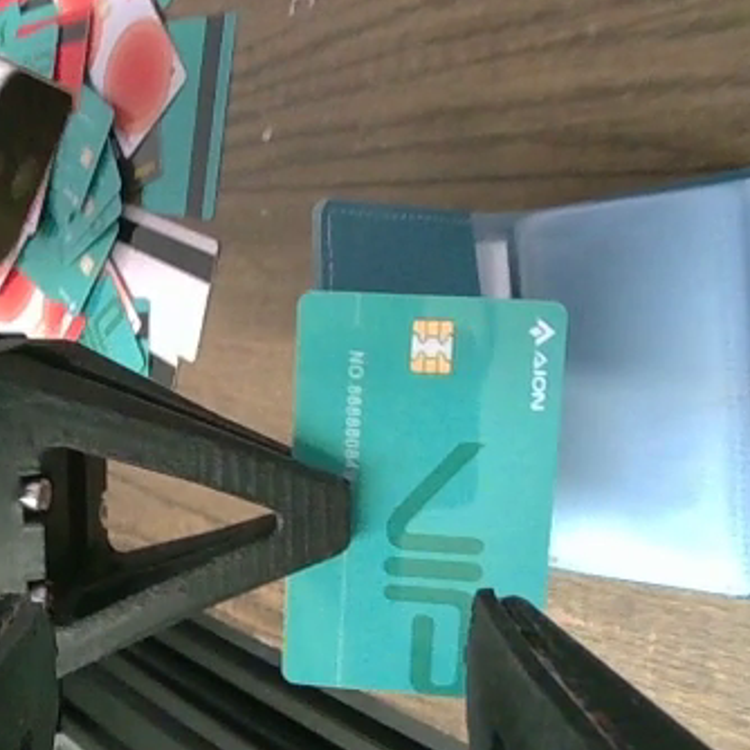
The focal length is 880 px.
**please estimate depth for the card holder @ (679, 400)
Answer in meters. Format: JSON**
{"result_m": 0.211}

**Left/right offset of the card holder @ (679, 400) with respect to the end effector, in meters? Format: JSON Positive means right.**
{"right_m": 0.102}

